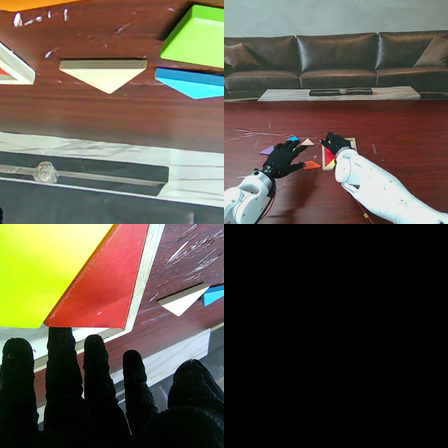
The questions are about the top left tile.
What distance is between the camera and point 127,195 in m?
0.615

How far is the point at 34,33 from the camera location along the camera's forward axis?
0.832ft

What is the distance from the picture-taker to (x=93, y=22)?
23.3cm

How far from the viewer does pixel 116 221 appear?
608 millimetres

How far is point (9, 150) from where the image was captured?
2.149ft

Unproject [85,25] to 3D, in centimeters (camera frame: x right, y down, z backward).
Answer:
(-1.8, -5.2, -23.8)

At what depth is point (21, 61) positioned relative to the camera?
298 mm

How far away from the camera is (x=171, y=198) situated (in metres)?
0.581

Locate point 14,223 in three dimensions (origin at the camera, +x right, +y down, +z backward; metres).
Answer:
(-0.171, 0.197, -0.634)

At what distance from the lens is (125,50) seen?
265 millimetres

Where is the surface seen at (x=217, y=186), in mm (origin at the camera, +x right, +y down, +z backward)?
(144, 108, -579)

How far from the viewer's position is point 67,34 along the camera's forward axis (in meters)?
0.253
